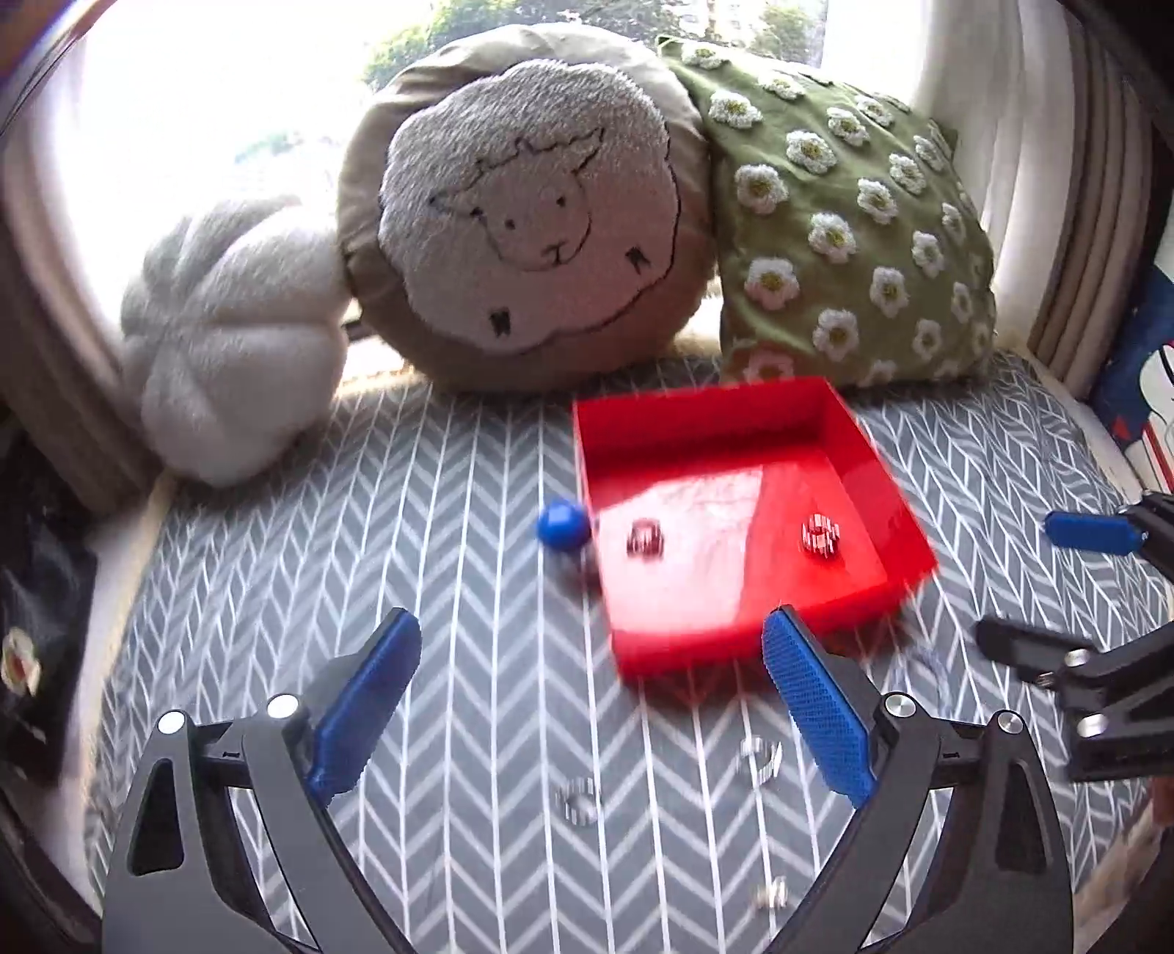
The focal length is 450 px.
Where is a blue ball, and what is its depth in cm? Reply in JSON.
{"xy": [564, 525], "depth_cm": 26.1}
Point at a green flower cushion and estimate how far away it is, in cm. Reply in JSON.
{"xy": [853, 249], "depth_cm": 29.8}
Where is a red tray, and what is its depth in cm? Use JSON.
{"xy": [731, 468], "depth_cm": 33.4}
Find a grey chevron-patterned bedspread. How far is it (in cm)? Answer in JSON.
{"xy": [413, 501], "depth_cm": 34.1}
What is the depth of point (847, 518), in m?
0.294
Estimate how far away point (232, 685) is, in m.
0.239
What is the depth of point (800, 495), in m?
0.311
